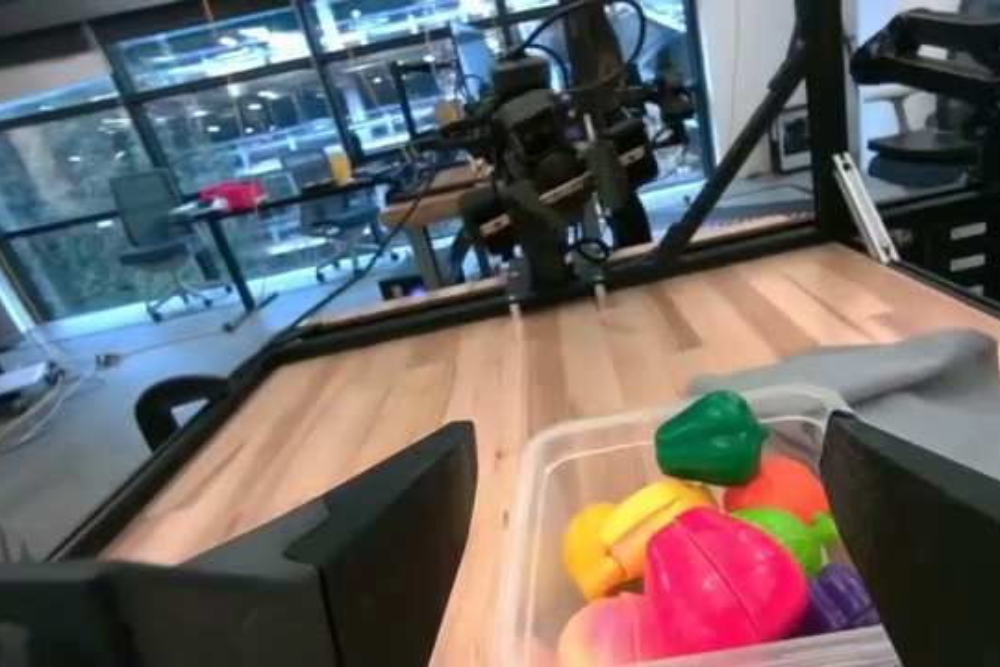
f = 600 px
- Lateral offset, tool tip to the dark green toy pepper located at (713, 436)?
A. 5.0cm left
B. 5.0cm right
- B
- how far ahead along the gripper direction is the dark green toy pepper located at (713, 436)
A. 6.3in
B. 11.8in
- A
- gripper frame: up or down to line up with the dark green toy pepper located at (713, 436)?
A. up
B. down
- B
